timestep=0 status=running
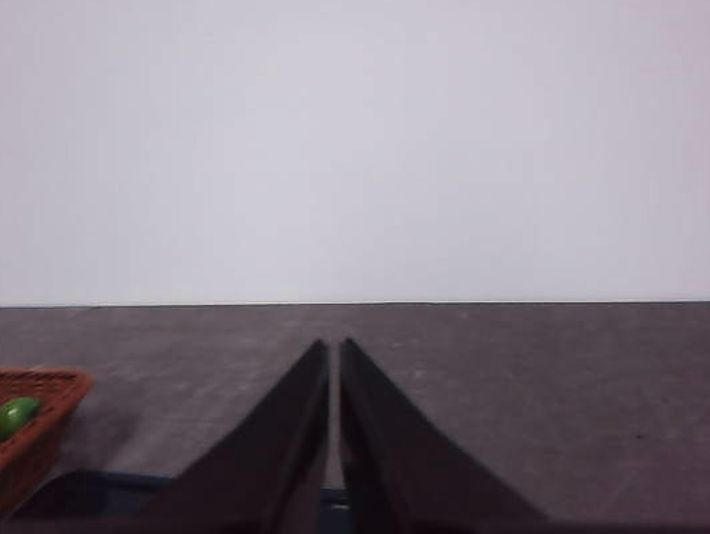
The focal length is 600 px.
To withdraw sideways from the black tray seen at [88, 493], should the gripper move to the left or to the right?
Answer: right
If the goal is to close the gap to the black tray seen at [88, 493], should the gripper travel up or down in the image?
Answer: down
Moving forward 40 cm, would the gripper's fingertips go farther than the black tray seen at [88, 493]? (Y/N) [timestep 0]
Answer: Y
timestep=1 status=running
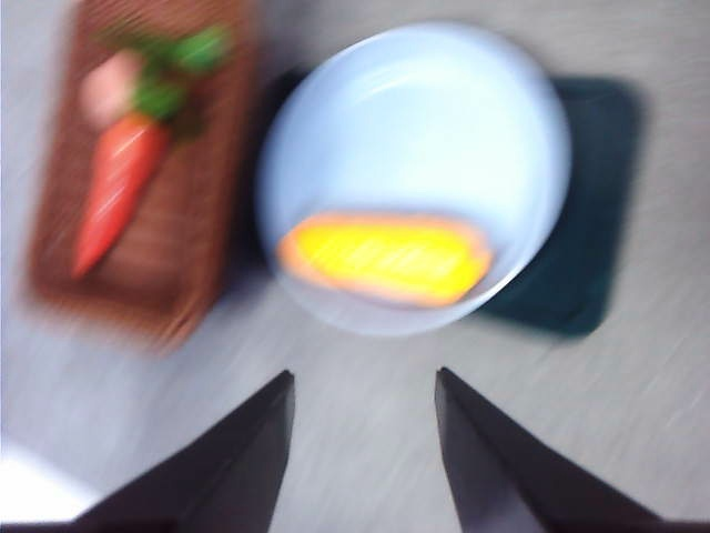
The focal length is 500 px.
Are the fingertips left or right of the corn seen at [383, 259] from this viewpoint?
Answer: left
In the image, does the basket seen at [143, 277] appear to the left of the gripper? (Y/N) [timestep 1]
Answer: Y
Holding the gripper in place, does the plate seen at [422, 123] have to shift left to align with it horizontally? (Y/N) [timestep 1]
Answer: Y
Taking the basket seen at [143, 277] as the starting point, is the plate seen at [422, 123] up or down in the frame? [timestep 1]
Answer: up
